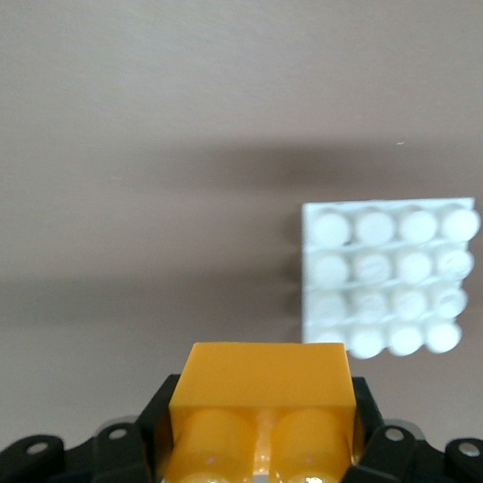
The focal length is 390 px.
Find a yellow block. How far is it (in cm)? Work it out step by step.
Location: (259, 408)
Edges: (170, 413), (354, 413)
Span in pixels = 354 - 170 = 184 px
Physical span ≈ 5.9 cm
Distance = focal length * physical span / span in pixels = 390 * 5.9 / 184 = 12.5 cm
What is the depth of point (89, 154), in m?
0.25
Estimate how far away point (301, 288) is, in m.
0.31
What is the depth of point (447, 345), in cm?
30.6
